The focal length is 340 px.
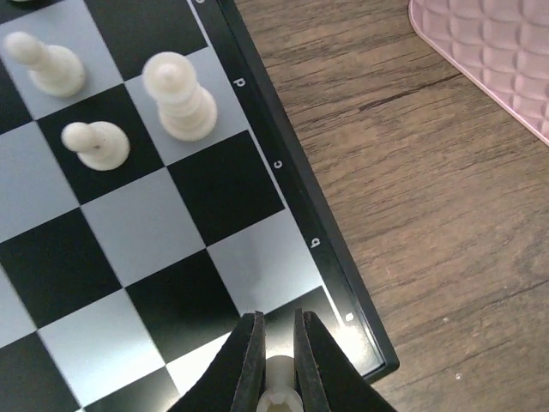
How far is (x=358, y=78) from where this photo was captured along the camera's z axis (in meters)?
0.142

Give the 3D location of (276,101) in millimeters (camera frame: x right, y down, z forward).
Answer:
(0, -39, 122)

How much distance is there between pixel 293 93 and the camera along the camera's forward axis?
0.139 metres

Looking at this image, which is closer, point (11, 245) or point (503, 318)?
point (11, 245)

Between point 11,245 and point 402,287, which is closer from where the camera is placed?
point 11,245

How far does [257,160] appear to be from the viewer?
4.76 inches

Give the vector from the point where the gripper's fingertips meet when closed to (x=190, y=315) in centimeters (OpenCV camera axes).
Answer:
(-3.2, 0.3, 2.5)

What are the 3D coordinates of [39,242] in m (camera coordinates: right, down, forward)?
(-0.081, 0.011, 0.112)

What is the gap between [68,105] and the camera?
0.112m

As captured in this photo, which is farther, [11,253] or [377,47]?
[377,47]

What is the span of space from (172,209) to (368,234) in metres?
0.081

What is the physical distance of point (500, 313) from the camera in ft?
0.507

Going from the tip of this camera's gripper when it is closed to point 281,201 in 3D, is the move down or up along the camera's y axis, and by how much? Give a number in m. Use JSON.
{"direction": "up", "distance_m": 0.037}

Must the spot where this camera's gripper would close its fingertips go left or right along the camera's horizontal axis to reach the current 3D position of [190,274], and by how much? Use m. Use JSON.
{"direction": "left", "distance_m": 0.032}

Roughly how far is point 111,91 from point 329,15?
0.303ft

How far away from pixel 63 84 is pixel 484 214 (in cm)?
17.5

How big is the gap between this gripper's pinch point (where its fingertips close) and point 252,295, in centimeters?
3.0

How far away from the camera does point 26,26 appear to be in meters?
0.110

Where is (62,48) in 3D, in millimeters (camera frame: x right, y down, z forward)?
(-69, -51, 106)

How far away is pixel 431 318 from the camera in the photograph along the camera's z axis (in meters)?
0.150

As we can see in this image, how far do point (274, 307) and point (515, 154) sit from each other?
0.425ft

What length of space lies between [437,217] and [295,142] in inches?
2.93

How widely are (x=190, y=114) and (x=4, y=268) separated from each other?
0.274ft

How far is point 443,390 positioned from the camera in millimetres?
152

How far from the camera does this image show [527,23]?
110 mm
